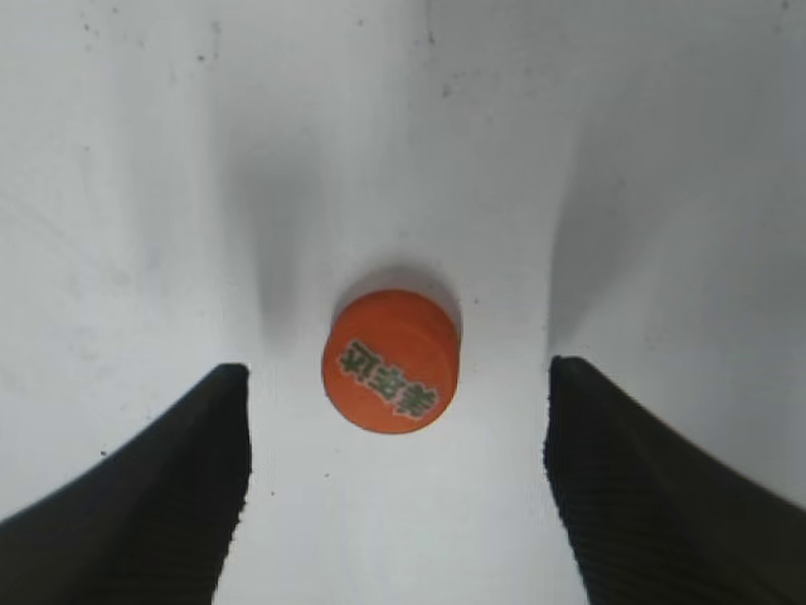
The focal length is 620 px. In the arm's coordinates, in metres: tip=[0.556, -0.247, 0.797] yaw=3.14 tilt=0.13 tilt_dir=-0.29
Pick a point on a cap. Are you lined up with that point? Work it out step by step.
Cap: pixel (392, 361)
Going straight down, the gripper lands at: (402, 393)
Error right in the picture ≈ -0.002 m
Error up in the picture ≈ 0.007 m
Picture right, in the arm's axes = (cos(yaw), sin(yaw)) = (cos(3.14), sin(3.14)) = (-1.000, 0.002)
Picture up, in the arm's axes = (-sin(yaw), cos(yaw)) = (-0.002, -1.000)
Move = error right × picture right + error up × picture up = -0.002 × (-1.000, 0.002) + 0.007 × (-0.002, -1.000) = (0.002, -0.007) m
Goal = tip + move = (0.556, -0.247) + (0.002, -0.007) = (0.558, -0.254) m
Distance to move = √(0.002² + (-0.007)²) = 0.007 m
Lined up (within 0.02 m)? 0.007 < 0.02, so yes
